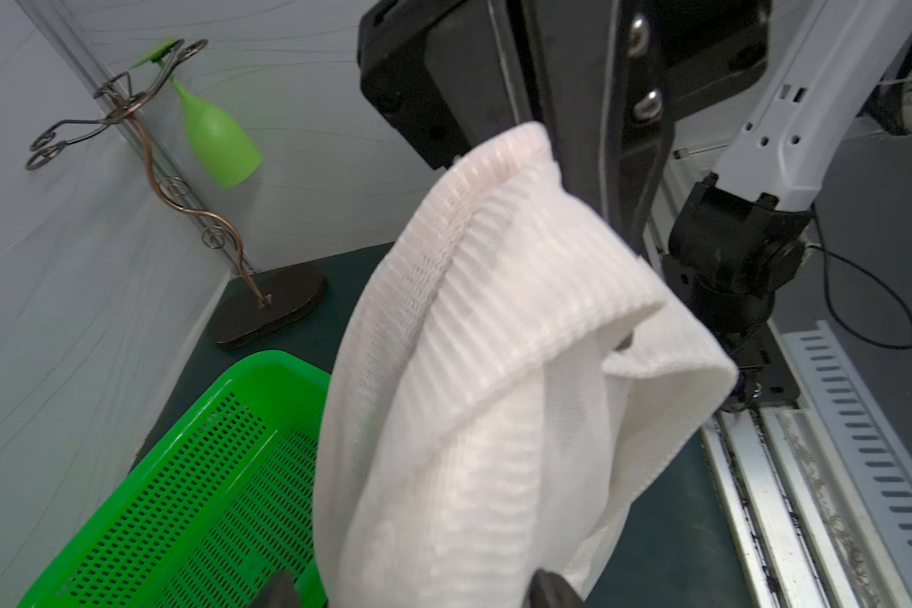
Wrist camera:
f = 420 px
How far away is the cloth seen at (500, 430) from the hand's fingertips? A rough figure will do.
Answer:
0.05 m.
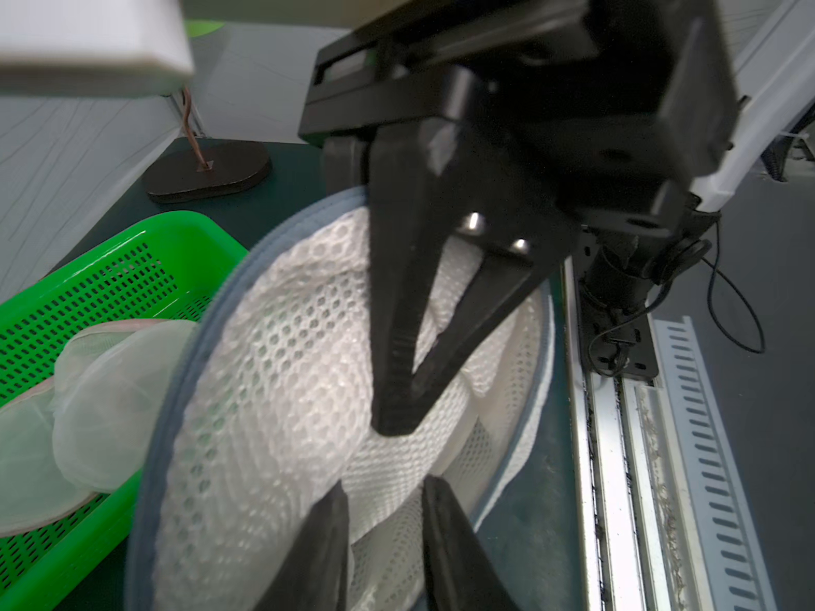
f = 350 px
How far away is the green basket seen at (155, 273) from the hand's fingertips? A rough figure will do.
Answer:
0.44 m.
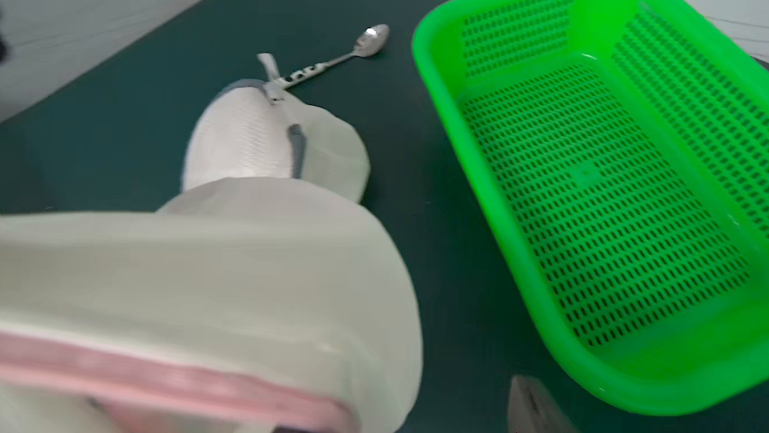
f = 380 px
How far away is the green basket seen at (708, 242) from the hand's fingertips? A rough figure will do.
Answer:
0.38 m.
